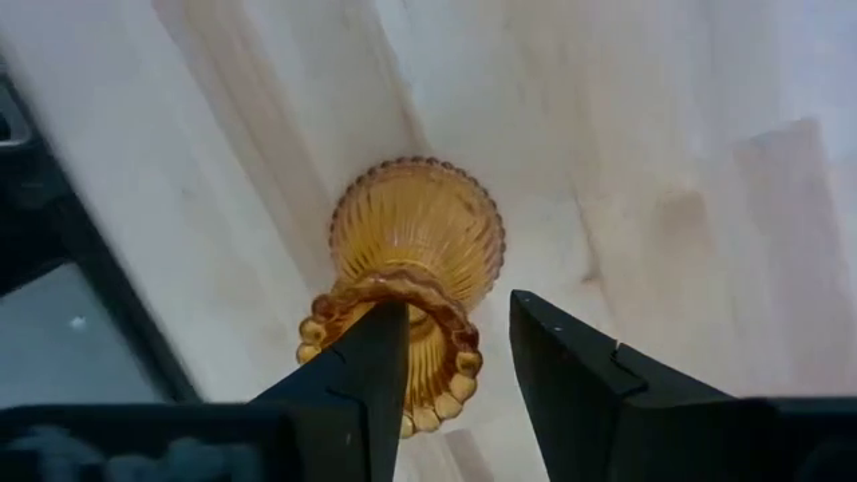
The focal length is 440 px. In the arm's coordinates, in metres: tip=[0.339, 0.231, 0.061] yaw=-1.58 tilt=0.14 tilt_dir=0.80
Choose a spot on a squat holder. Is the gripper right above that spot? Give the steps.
Squat holder: pixel (417, 255)
Spot straight below the gripper: (469, 313)
Offset right in the image ~ -0.015 m
Offset up in the image ~ 0.011 m
Image right, in the arm's axes = (cos(yaw), sin(yaw)) = (cos(-1.58), sin(-1.58)) = (-0.009, -1.000)
Image up, in the arm's axes = (-sin(yaw), cos(yaw)) = (1.000, -0.009)
Move = offset right * image right + offset up * image up = -0.015 * (-0.009, -1.000) + 0.011 * (1.000, -0.009) = (0.011, 0.015) m
Goal = tip + move = (0.339, 0.231) + (0.011, 0.015) = (0.350, 0.246) m
Length of the move = sqrt(0.011**2 + 0.015**2) = 0.019 m
Lined up (within 0.02 m)? 0.019 < 0.02, so yes
